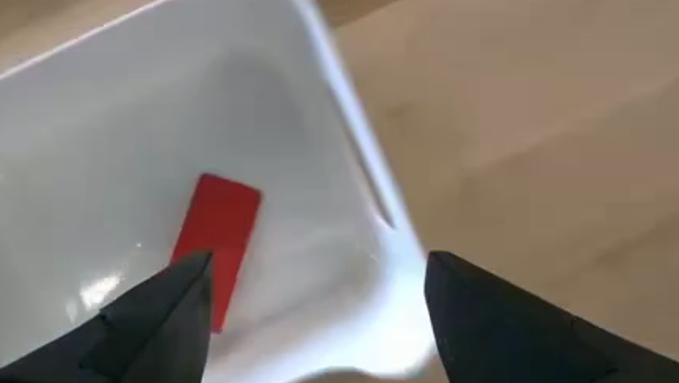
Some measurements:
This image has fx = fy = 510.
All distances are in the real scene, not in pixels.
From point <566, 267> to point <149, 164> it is 21 cm.
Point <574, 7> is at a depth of 25 cm.
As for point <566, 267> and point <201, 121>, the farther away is point <566, 267>.
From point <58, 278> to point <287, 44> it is 15 cm.
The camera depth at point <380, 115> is 24 cm.
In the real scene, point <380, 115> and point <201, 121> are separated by 8 cm, point to point.
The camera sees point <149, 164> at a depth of 22 cm.
